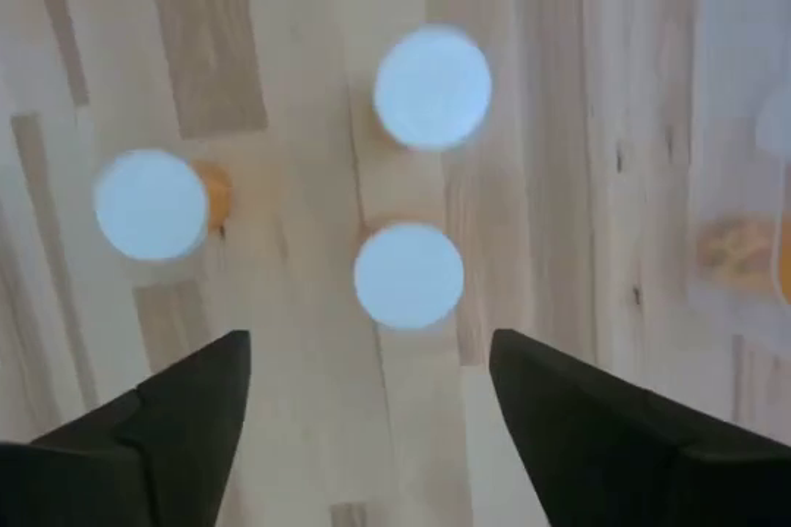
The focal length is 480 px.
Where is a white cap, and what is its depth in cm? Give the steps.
Location: (434, 73)
Edge pixels: (386, 127), (479, 51)
Apparent size = √((479 − 386)² + (127 − 51)²) = 120 px
Physical size ≈ 4.5 cm
Depth = focal length × physical size / apparent size = 480 × 4.5 / 120 = 18.0 cm
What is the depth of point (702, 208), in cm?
25.3
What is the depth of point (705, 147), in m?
0.247
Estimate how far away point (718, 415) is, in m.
0.277
